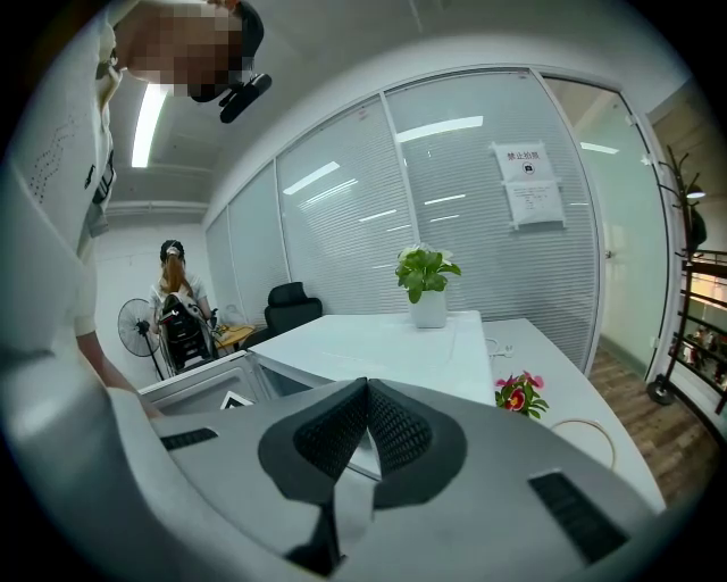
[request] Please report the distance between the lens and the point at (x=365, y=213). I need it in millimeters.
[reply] 1083 mm from the camera.
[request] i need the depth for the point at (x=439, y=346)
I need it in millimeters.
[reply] It's about 225 mm away.
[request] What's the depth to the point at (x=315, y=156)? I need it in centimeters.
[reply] The depth is 116 cm.
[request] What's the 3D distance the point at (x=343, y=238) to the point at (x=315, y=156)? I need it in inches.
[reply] They're about 30 in apart.
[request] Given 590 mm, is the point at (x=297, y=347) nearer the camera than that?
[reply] Yes
